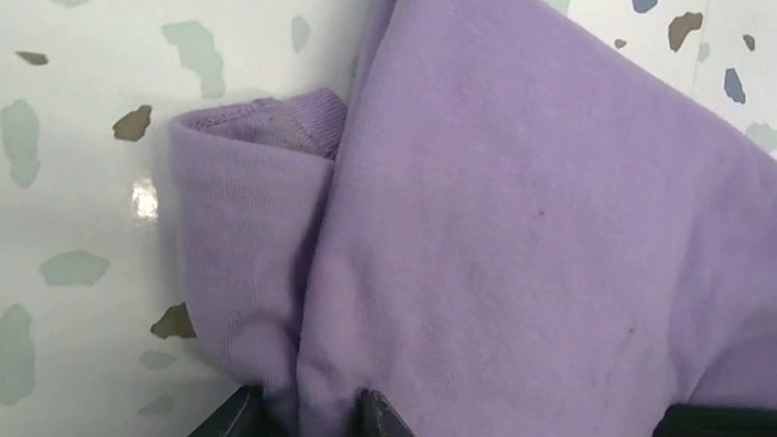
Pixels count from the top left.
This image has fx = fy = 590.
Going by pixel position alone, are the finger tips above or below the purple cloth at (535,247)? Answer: below
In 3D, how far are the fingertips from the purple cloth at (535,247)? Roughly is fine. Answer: 8 centimetres
